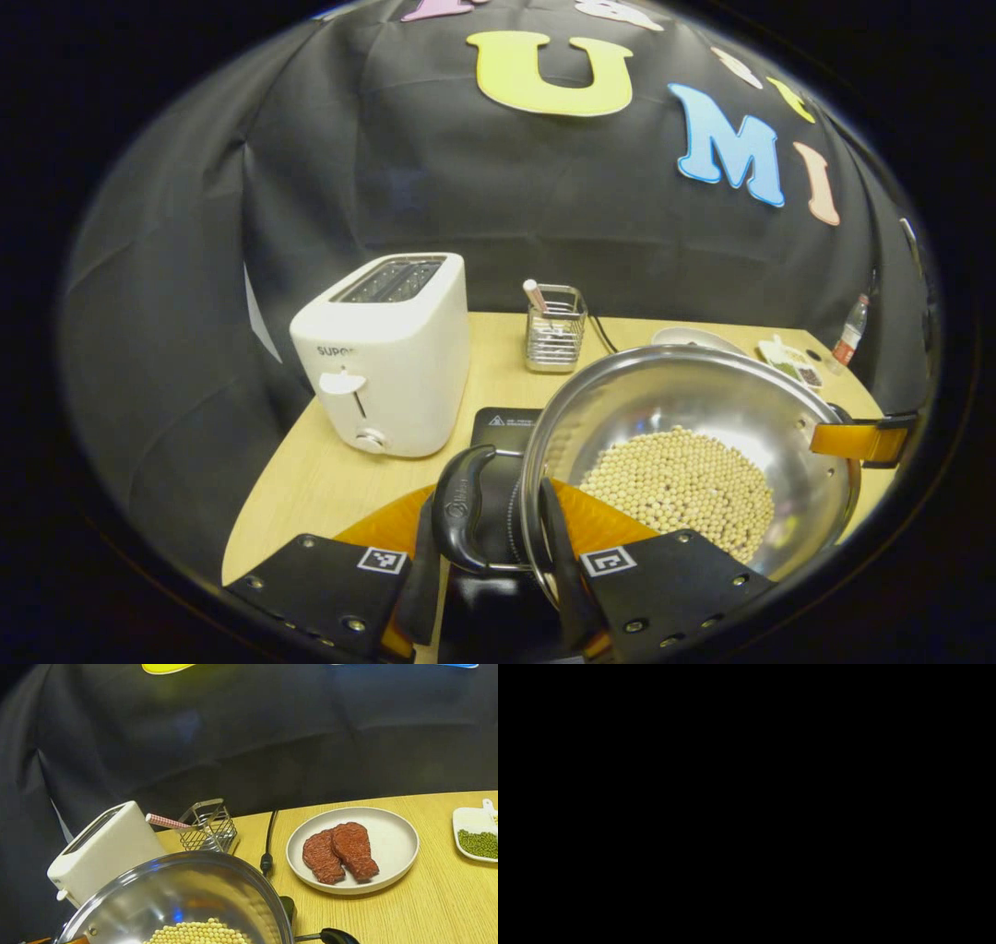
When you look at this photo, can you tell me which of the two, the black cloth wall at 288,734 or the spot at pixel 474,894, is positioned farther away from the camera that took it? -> The black cloth wall at 288,734.
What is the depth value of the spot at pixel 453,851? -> Approximately 11.5 in.
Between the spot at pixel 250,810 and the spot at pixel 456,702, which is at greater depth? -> The spot at pixel 250,810.
